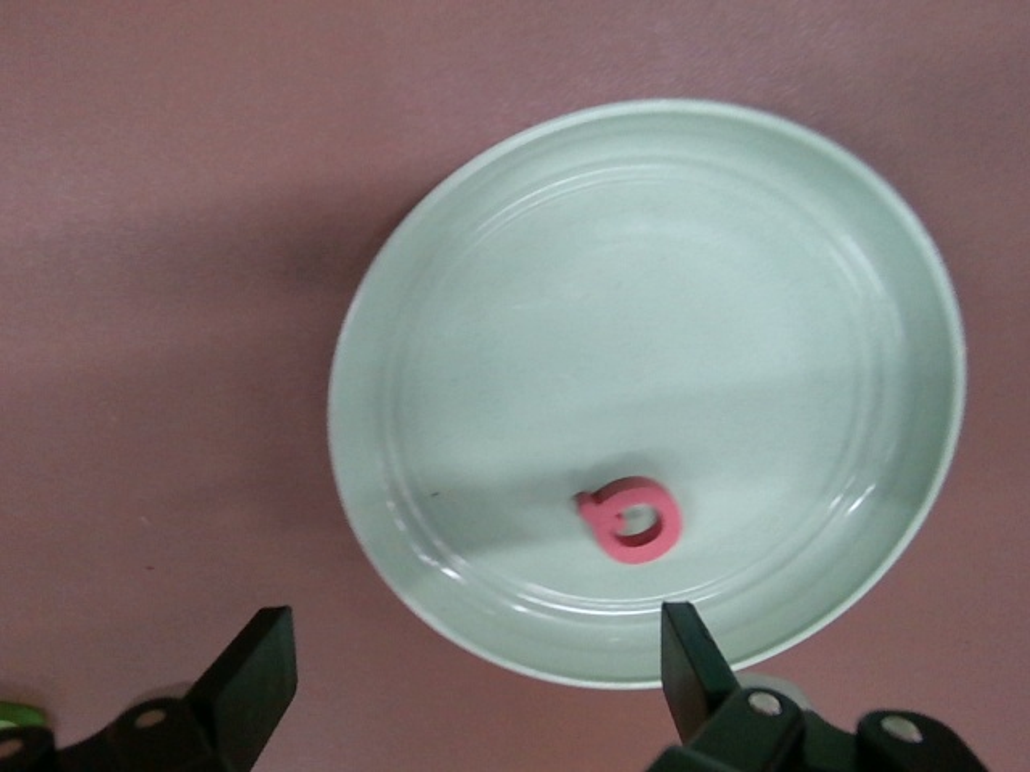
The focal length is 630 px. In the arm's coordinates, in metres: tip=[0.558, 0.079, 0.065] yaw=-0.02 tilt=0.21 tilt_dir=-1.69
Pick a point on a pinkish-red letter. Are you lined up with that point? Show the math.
Pinkish-red letter: at (633, 518)
Where the gripper would land: (490, 497)
Error right in the image: about 0.052 m
Error up in the image: about -0.009 m
Image right, in the arm's axes = (cos(yaw), sin(yaw)) = (cos(-0.02), sin(-0.02)) = (1.000, -0.020)
Image up, in the arm's axes = (-sin(yaw), cos(yaw)) = (0.020, 1.000)
Move = error right * image right + error up * image up = 0.052 * (1.000, -0.020) + (-0.009) * (0.020, 1.000) = (0.052, -0.010) m
New position = tip + move = (0.558, 0.079) + (0.052, -0.010) = (0.610, 0.069) m
Length of the move = sqrt(0.052^2 + (-0.010)^2) = 0.053 m
Lined up (within 0.02 m)? 0.053 >= 0.02, so no
